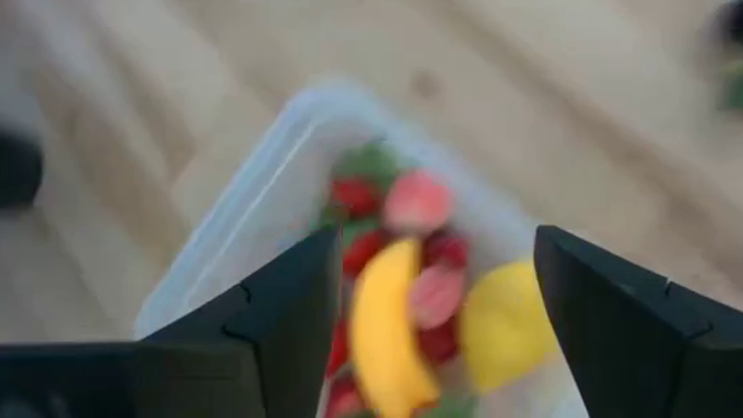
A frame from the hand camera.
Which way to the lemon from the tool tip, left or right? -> Right
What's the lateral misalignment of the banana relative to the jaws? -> 0.022 m left
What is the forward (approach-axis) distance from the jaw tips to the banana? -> 0.083 m
